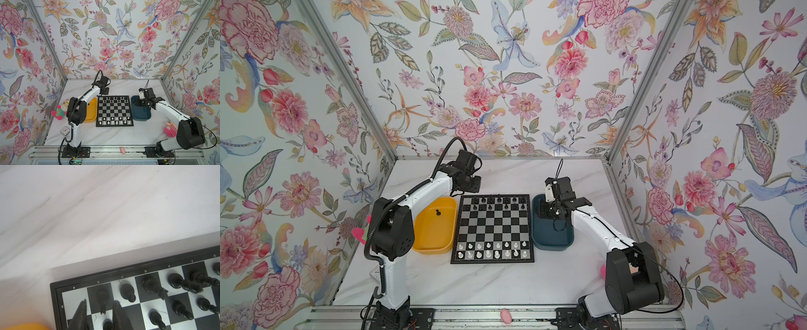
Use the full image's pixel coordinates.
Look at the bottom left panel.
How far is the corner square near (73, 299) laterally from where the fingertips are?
left: 1.4 inches
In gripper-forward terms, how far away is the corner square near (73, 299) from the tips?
2.3 inches
